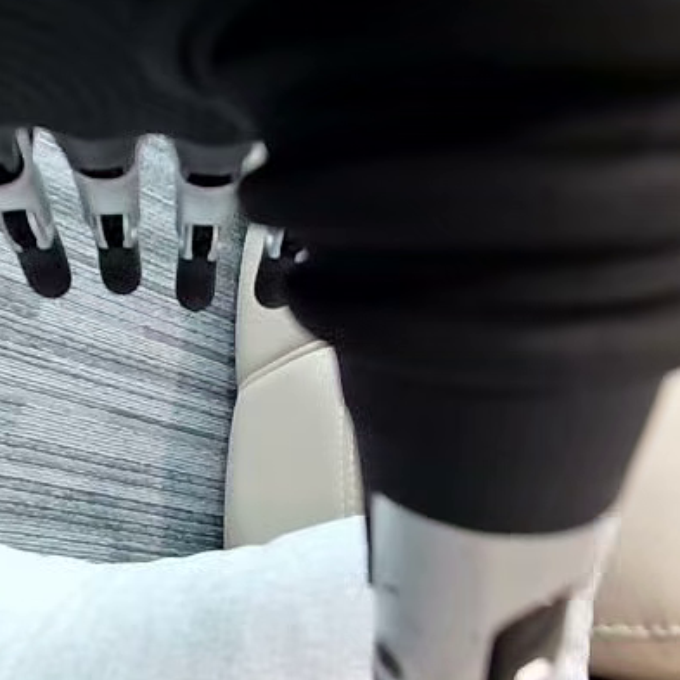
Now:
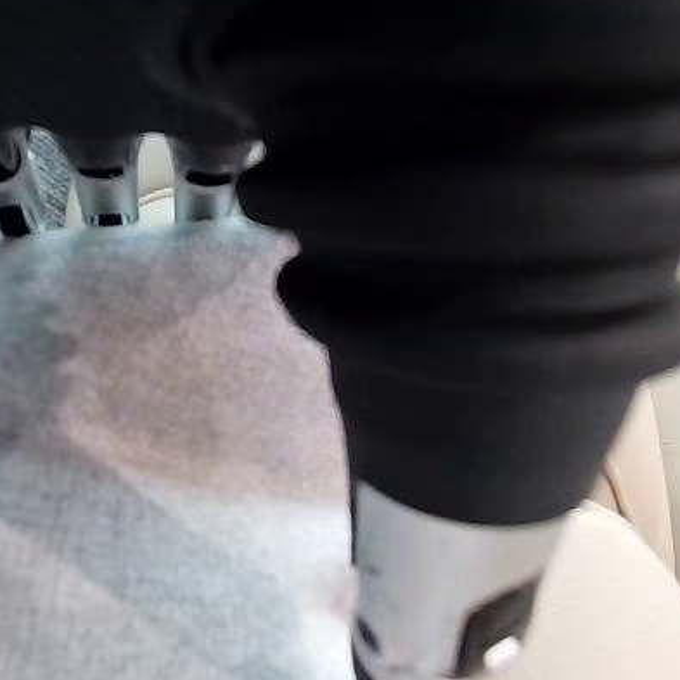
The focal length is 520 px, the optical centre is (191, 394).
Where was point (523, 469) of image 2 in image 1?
on the gripper
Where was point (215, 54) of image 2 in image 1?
on the gripper
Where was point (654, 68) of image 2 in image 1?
on the gripper
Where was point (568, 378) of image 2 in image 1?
on the gripper
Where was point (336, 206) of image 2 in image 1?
on the gripper
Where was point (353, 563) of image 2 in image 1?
on the gripper
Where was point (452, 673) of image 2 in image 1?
on the gripper
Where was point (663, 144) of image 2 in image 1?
on the gripper
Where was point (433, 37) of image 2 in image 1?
on the gripper
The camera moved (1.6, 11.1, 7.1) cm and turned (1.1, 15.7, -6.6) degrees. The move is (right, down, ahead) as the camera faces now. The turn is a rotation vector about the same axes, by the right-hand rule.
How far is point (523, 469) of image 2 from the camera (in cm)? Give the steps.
Match in image 1: it moves with the camera, so can't triangulate
Depth: about 5.1 cm
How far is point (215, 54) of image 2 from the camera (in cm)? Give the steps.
Match in image 1: it moves with the camera, so can't triangulate
Depth: about 5.2 cm
